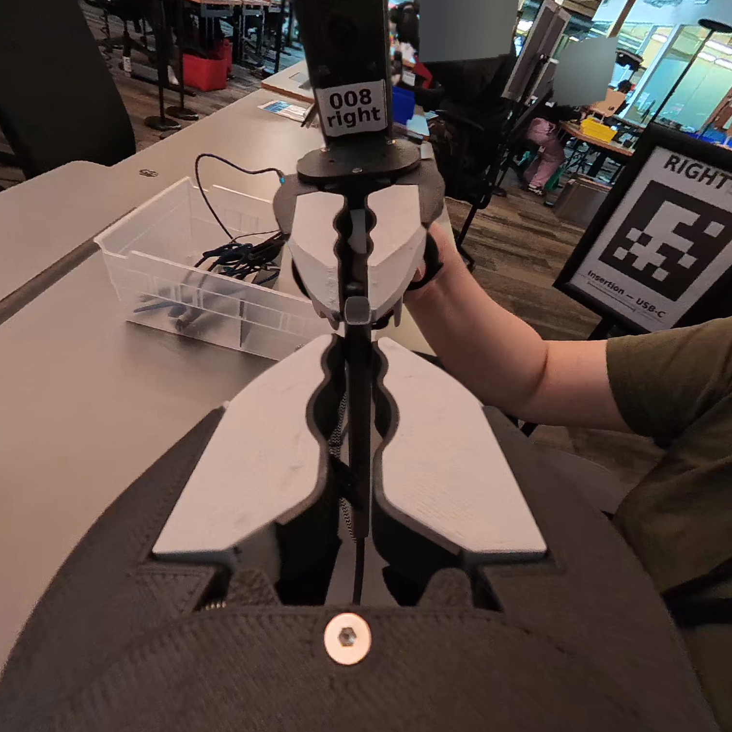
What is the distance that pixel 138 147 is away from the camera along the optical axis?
250.8 cm

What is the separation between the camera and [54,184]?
0.61 metres

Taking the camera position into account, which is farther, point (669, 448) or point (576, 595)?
point (669, 448)

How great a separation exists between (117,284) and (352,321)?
1.257 ft

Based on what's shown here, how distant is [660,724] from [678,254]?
828 mm

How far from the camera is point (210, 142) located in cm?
102.3

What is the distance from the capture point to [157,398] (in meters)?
0.38

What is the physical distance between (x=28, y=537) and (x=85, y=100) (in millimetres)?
1033

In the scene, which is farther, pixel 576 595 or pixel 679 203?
pixel 679 203

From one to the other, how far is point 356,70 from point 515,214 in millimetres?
3923

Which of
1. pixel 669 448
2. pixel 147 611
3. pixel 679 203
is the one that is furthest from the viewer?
pixel 679 203

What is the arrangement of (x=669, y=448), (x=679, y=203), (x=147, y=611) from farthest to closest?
(x=679, y=203) > (x=669, y=448) > (x=147, y=611)

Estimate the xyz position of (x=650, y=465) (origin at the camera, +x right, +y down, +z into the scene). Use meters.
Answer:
(1.178, 0.410, 1.638)

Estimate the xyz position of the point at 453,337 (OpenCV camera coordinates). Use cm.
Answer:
(7.9, -2.6, 35.5)

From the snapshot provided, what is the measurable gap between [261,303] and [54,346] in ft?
0.70

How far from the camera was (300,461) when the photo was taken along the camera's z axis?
0.08 metres

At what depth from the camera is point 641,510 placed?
1.299ft

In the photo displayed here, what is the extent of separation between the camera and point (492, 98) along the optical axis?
6.040ft

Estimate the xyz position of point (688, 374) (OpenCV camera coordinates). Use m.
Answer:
(0.291, 0.007, 0.358)

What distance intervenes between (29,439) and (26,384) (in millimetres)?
64

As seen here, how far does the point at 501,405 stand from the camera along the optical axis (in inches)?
16.19

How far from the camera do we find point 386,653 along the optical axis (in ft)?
0.16

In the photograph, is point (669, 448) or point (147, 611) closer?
point (147, 611)
